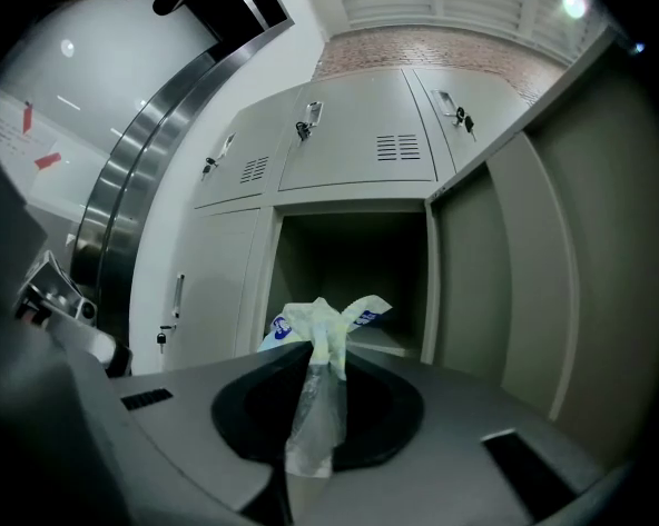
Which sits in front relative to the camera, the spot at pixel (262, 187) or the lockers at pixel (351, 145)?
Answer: The lockers at pixel (351, 145).
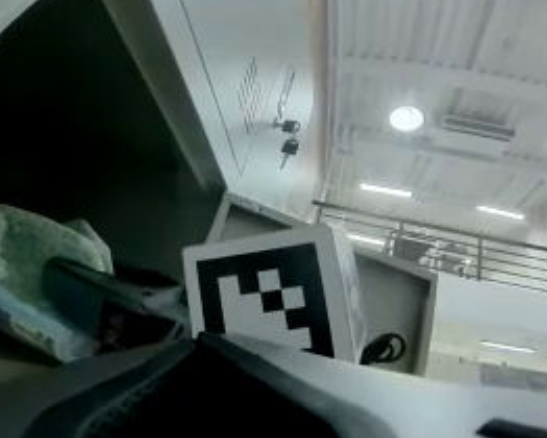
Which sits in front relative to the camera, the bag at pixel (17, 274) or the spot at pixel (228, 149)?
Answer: The bag at pixel (17, 274).
